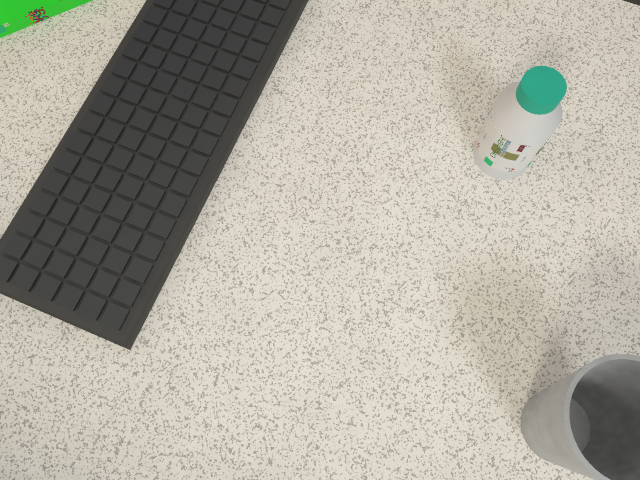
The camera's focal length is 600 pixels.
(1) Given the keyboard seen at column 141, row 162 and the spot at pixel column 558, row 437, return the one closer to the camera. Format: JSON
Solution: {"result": "spot at pixel column 558, row 437"}
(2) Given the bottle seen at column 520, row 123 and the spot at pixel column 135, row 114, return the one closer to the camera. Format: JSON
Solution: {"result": "bottle seen at column 520, row 123"}
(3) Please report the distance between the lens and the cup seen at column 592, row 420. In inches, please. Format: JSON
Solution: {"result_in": 16.7}
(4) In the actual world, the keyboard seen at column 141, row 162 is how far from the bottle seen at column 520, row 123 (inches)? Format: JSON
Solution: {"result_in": 11.4}
